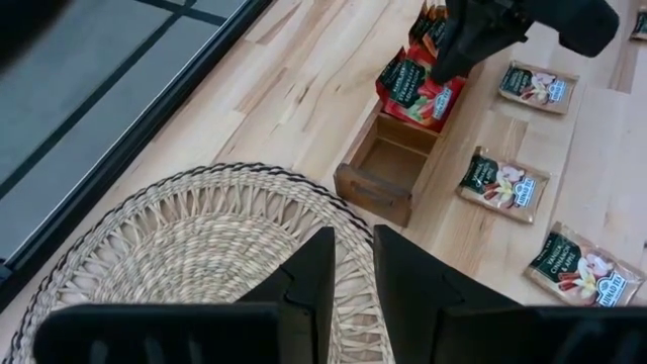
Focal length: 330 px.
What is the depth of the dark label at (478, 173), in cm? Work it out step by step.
True span: about 2.8 cm
Opposite edges: (468, 169), (495, 180)
Span in the image = sqrt((495 - 468)^2 + (180 - 169)^2) = 29 px
Distance = focal length * true span / span in the image = 330 * 2.8 / 29 = 31.9 cm
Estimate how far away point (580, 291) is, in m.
0.275
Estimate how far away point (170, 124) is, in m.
0.422
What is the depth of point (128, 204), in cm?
36.6
